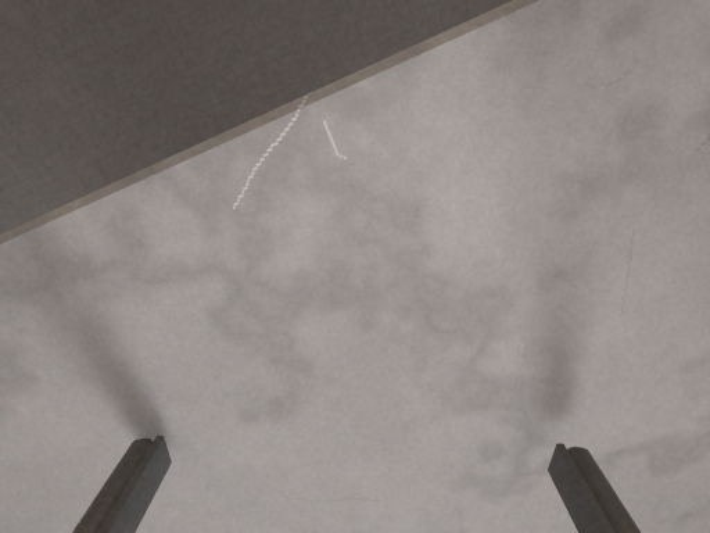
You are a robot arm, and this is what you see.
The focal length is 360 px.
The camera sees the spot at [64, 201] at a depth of 87.9 cm.
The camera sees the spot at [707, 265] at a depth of 8.8 cm.
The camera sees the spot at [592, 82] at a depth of 7.2 cm.
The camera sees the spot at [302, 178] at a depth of 7.8 cm.
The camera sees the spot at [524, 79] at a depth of 7.1 cm.
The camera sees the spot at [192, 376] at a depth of 9.8 cm.
